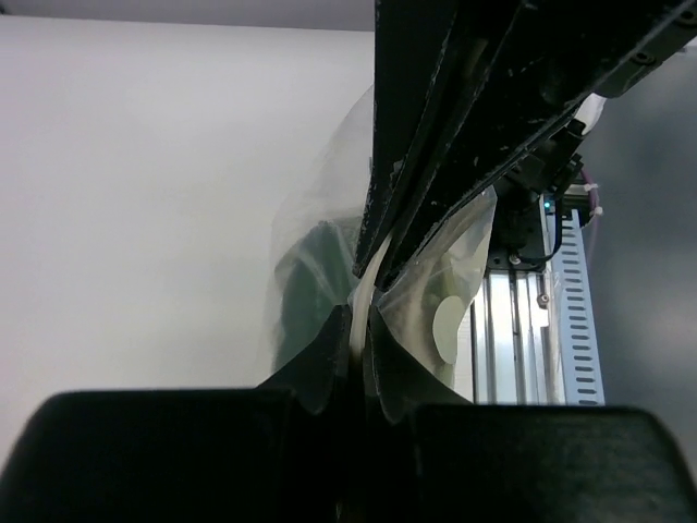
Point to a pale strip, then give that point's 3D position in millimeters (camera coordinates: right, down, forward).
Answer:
(362, 316), at (2, 16, 126)

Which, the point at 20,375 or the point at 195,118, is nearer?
the point at 20,375

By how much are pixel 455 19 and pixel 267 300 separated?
40.3 cm

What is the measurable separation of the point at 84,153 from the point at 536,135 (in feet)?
1.97

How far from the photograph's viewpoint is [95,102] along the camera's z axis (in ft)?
1.84

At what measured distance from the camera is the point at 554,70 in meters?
0.07

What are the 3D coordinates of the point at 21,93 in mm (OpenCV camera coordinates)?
(-450, -228, 568)

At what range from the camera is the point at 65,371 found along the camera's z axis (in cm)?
43.8

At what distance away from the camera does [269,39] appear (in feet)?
1.98

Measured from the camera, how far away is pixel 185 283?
473mm

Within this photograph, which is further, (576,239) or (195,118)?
(195,118)

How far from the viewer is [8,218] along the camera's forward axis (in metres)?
0.50

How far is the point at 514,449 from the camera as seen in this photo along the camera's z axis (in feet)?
0.10

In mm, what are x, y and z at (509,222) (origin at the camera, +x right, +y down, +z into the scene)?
(176, -45, 482)

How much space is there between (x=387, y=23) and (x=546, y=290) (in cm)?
44.8

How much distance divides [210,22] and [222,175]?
27.4 centimetres

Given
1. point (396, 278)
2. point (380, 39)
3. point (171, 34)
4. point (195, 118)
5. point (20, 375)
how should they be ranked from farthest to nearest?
point (171, 34) > point (195, 118) > point (20, 375) > point (396, 278) > point (380, 39)

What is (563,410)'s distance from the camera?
0.03m
